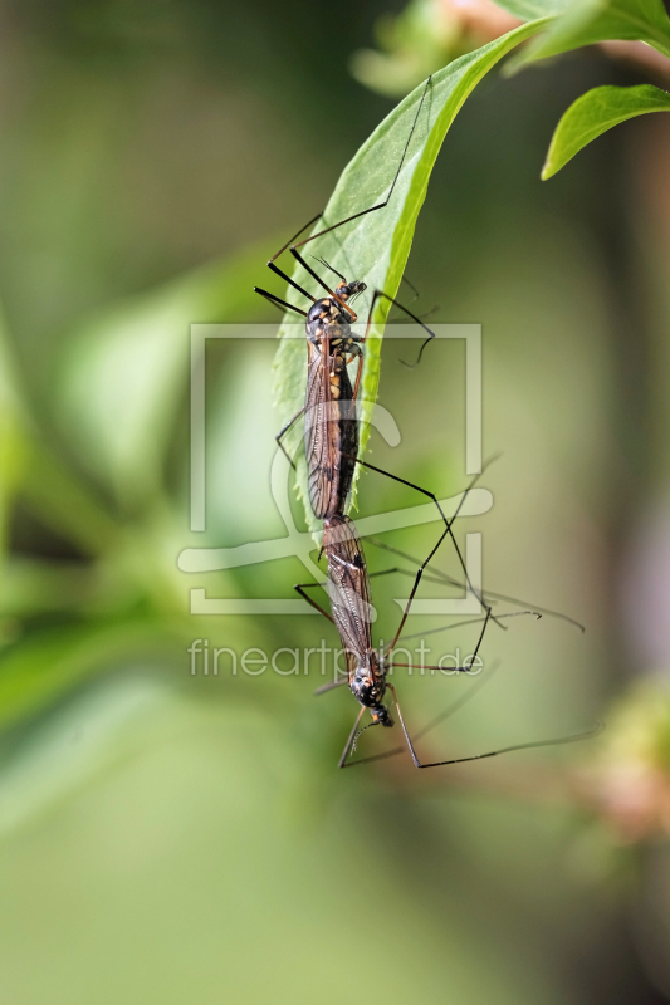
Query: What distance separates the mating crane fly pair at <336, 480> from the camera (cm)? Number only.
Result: 8.2
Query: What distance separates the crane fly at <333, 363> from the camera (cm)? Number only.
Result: 8.5
